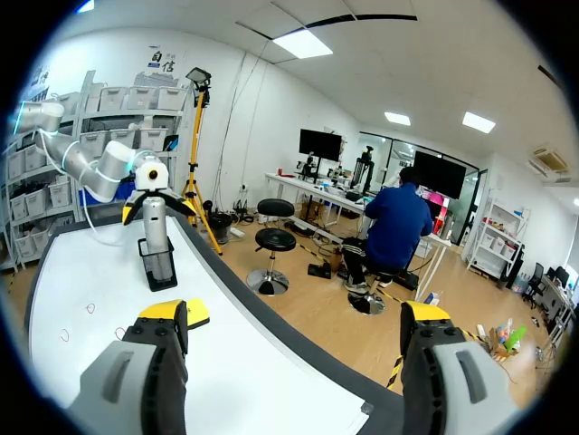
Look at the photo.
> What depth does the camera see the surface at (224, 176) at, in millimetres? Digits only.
2700
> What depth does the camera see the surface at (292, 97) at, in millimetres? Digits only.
3045
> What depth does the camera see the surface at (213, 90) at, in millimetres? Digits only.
2009
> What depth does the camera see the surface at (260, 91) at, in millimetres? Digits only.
2529
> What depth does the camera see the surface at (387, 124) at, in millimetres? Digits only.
4475
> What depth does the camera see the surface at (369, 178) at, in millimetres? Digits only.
4036
